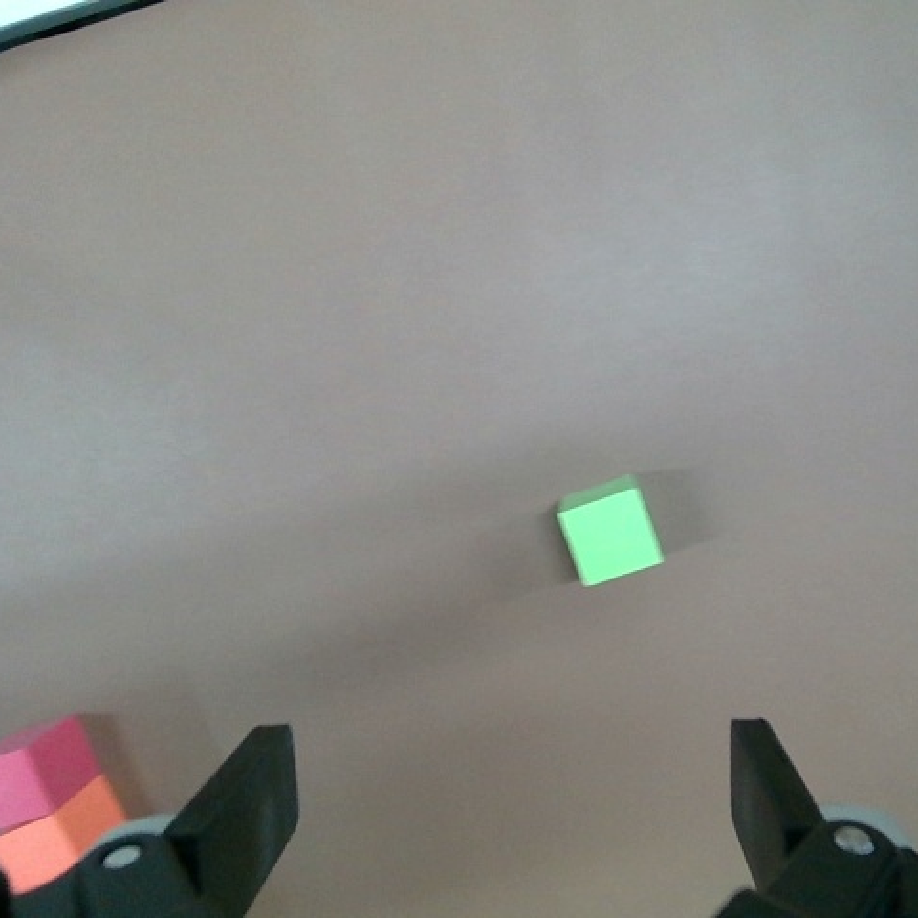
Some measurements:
Q1. At which pixel can you see a green block, and how far away, in centimeters?
A1. (612,534), 54.6 centimeters

